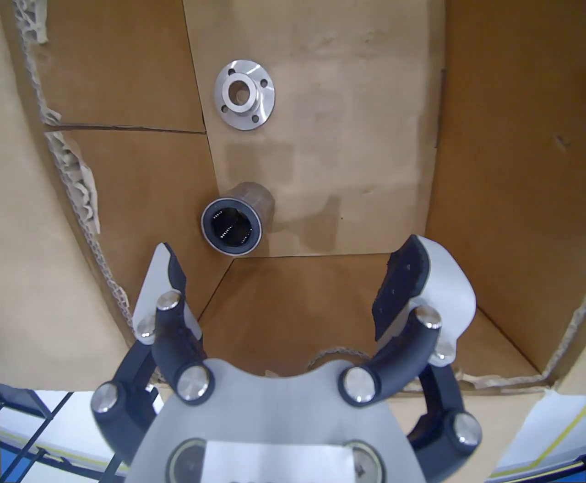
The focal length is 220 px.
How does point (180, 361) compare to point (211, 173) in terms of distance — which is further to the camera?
point (211, 173)

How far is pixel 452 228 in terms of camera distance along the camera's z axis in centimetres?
18.4

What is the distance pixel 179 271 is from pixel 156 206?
60mm

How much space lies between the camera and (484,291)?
5.86 inches

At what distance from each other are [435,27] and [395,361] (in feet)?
0.81

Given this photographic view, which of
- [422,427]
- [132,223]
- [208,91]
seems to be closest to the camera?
[422,427]

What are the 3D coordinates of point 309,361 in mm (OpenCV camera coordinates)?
(18, 78, 135)

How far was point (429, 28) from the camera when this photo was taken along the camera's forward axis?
0.523 ft

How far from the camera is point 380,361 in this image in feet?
0.20

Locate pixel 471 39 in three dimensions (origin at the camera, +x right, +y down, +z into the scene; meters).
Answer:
(0.136, -0.139, 0.133)

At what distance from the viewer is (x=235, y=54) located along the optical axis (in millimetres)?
184

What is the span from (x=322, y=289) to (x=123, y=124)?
0.607ft

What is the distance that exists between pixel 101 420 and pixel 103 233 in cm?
7.6

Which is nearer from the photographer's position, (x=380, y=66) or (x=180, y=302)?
(x=180, y=302)

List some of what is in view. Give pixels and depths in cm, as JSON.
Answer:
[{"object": "black bore", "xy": [233, 223], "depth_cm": 19.7}, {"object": "round metal flange", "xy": [245, 95], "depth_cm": 19.4}]

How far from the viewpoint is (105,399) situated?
0.06m

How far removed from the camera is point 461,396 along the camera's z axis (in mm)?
63

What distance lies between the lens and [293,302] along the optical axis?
0.19 m
